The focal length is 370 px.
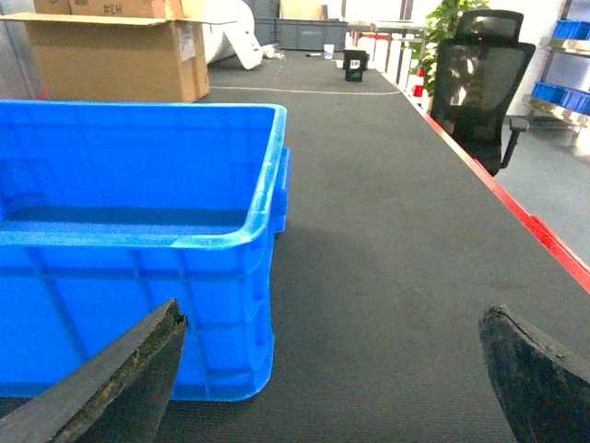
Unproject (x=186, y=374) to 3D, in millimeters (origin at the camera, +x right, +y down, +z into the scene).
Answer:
(-88, 110, 282)

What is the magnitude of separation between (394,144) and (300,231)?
1.627 feet

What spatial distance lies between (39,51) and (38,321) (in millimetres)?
1228

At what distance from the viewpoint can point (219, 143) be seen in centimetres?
49.9

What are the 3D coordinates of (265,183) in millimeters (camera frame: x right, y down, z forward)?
(-29, -37, 291)

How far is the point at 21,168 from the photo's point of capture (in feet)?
1.718

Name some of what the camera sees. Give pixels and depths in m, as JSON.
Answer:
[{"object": "box", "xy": [138, 277], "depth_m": 0.228}, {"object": "black office chair", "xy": [479, 83], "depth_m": 2.071}]

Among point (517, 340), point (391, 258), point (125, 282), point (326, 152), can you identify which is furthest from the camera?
point (326, 152)

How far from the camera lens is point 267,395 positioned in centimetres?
31.2

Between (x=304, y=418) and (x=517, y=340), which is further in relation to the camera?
(x=304, y=418)

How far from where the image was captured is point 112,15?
107.3 centimetres

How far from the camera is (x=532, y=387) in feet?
0.265

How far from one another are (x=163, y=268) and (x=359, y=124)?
0.929 meters

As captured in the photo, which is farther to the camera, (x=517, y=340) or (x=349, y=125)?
(x=349, y=125)

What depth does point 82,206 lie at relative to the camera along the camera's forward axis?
1.812ft

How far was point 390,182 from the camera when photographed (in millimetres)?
717

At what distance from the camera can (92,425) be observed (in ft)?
0.212

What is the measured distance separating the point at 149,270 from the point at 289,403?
167 millimetres
